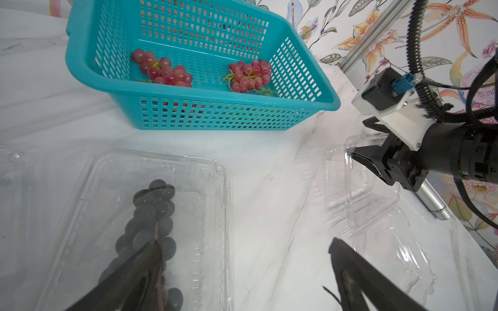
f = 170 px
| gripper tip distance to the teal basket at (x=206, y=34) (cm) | 39 |
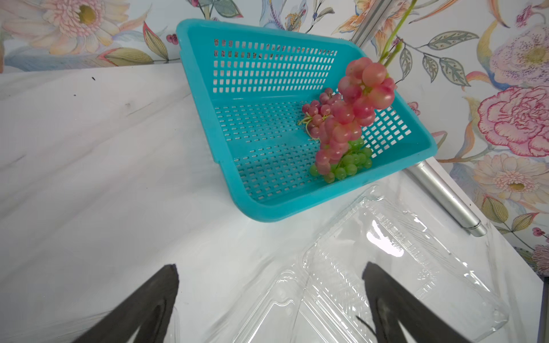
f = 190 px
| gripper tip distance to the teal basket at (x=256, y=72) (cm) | 31 |
